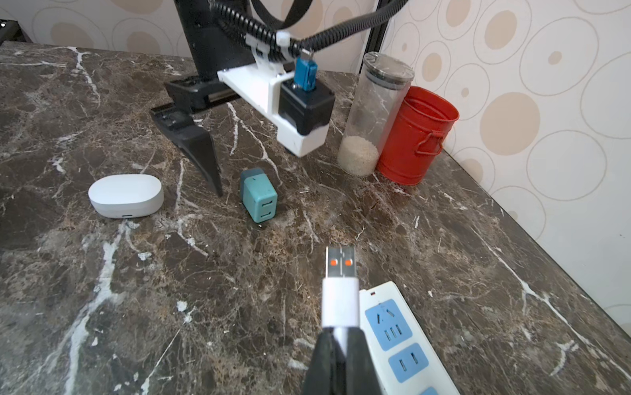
Operator: How far are the spot at column 214, row 200 and the spot at column 220, row 27 from each other? (Unit: mm)
Robot: 179 millimetres
Operator: Is the spot at column 212, row 39 out past 100 millimetres from the camera?
Robot: yes
Operator: Which one is more in the foreground, the spot at column 220, row 27 or the spot at column 410, row 50?
Robot: the spot at column 220, row 27
Operator: how far away is the spot at column 37, row 366 from the camera in this shot
(Unit: mm)
Robot: 205 millimetres
Operator: Tell me the distance between the camera and the spot at column 381, row 368. (Unit: mm)
Robot: 208 millimetres
